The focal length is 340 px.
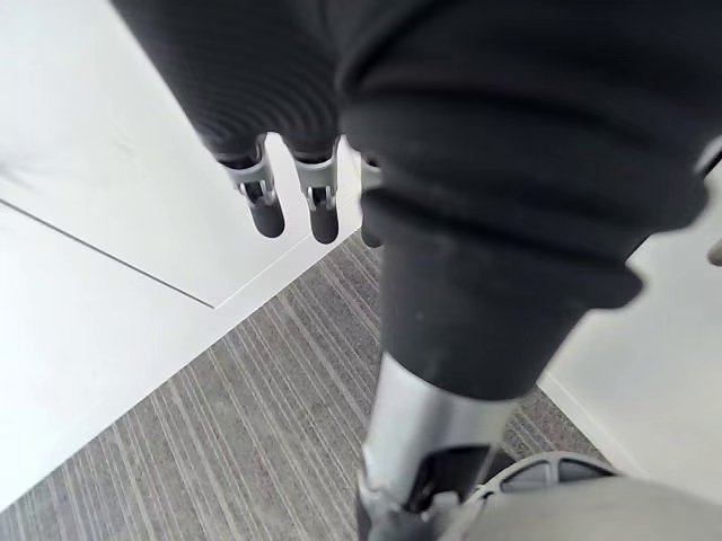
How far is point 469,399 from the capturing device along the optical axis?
6.1cm

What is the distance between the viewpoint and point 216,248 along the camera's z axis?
1.730 feet

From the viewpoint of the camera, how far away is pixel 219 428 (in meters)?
0.628

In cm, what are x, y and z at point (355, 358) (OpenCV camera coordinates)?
(-2.8, 14.3, 61.9)

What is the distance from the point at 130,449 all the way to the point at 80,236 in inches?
18.90

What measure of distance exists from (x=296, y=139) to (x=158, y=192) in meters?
0.373

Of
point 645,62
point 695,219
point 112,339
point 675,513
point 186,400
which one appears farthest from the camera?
point 186,400

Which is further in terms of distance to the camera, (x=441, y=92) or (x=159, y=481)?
(x=159, y=481)

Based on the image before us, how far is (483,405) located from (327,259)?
0.656 m

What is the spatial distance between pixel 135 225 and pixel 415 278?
464mm

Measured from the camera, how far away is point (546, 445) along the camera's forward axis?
1.783 feet

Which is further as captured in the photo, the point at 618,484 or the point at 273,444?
the point at 273,444

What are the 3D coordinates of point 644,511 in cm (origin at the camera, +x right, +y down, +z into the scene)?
(15.1, 12.8, 18.7)

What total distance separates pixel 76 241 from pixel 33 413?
1.281ft

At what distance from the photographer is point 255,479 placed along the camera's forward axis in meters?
0.584

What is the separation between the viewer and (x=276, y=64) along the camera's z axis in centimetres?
7.1

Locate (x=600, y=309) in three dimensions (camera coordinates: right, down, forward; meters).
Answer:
(0.043, 0.006, 0.065)

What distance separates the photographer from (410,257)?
0.201 ft

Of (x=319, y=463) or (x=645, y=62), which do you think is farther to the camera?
(x=319, y=463)

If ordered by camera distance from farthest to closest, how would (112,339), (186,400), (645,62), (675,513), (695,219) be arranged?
(186,400) > (112,339) > (675,513) > (695,219) > (645,62)

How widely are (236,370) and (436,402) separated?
67.5cm

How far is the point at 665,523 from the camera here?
0.187 metres

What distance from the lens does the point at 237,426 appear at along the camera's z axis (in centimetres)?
62.2
